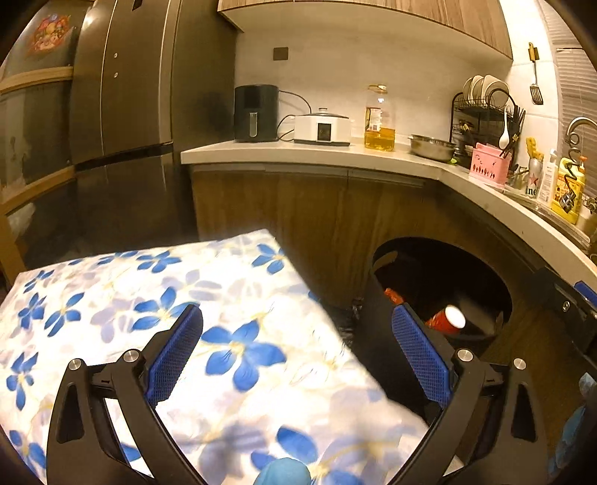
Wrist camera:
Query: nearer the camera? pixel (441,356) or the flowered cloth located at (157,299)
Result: pixel (441,356)
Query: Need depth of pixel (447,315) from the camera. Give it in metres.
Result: 0.321
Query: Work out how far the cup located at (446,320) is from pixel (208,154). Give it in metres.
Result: 0.868
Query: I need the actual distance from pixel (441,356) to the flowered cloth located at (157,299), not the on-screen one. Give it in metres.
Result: 0.352
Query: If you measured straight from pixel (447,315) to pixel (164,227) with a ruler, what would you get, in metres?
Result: 0.941
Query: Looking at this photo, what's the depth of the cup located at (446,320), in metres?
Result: 0.315
